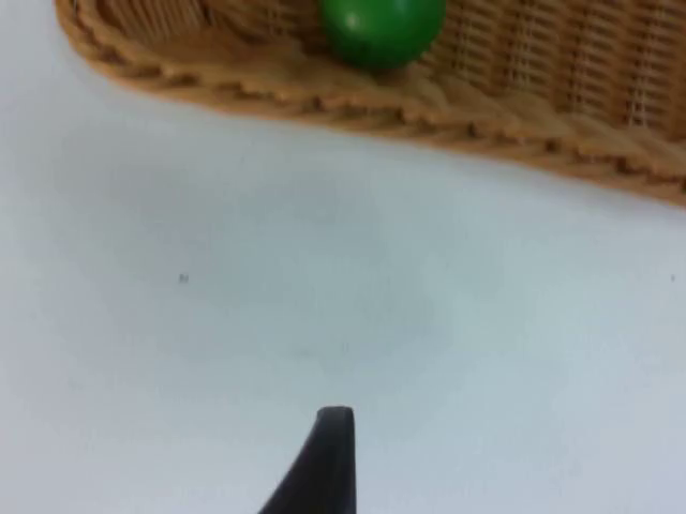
The depth of the spot at (x=516, y=166) is 278 mm.
The distance from the camera to the spot at (x=479, y=18) comes out to 262 mm.
Between the spot at (x=479, y=18) and the spot at (x=54, y=332), the distance is 216 mm.
The distance from the camera to the spot at (x=534, y=141) is 246 mm.
